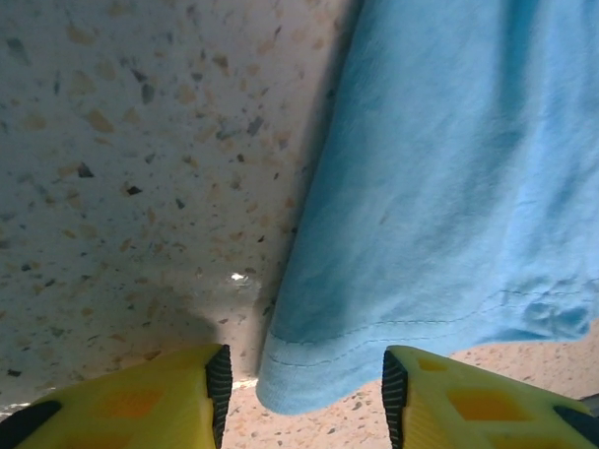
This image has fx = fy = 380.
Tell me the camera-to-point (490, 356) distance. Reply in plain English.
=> Point (490, 356) is at a depth of 17.1cm.
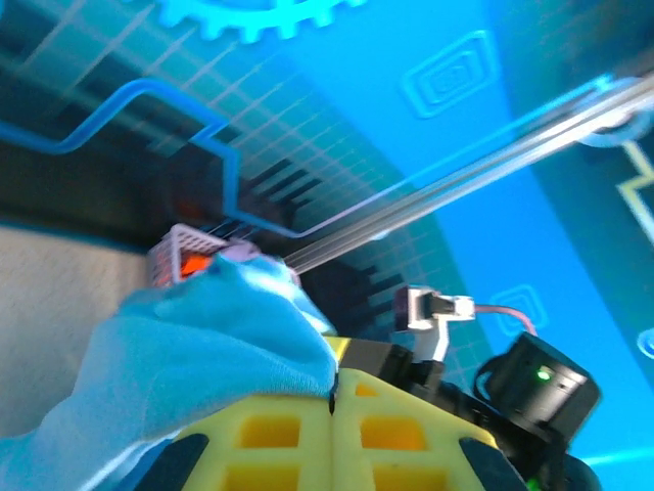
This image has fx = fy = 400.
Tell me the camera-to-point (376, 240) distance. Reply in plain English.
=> Point (376, 240) is at a depth of 85.1cm.
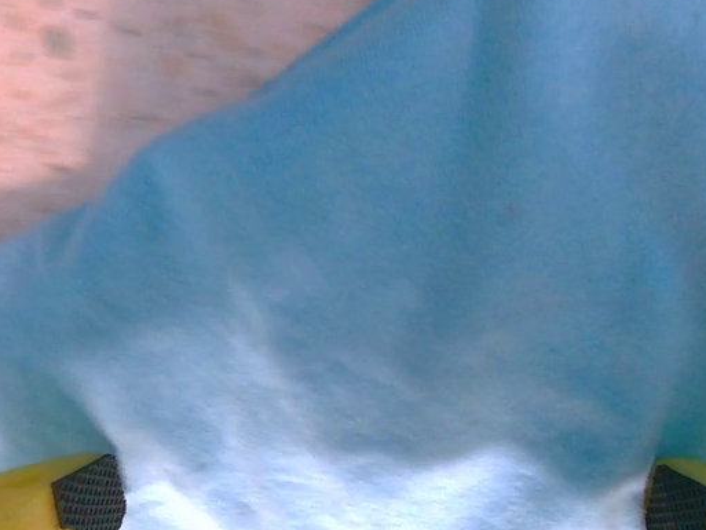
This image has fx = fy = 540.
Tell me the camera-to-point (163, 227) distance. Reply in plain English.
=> Point (163, 227) is at a depth of 10.5cm.
